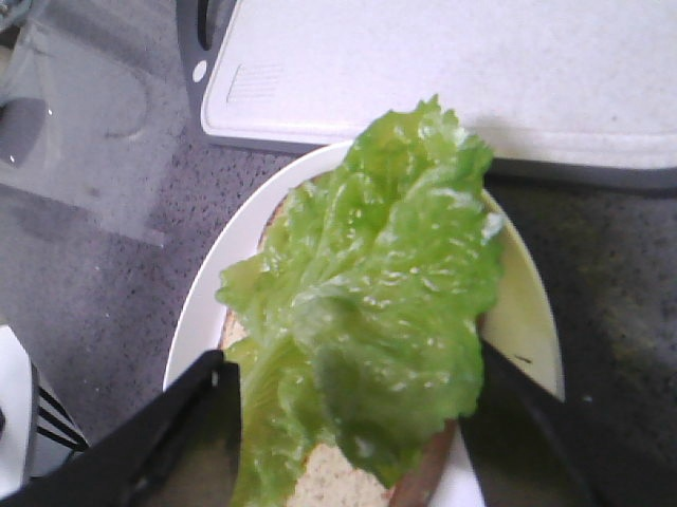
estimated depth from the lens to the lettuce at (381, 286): 12.4 centimeters
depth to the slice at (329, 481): 16.4 centimeters
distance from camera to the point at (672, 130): 13.8 centimeters
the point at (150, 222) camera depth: 35.3 centimeters
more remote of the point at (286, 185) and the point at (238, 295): the point at (286, 185)
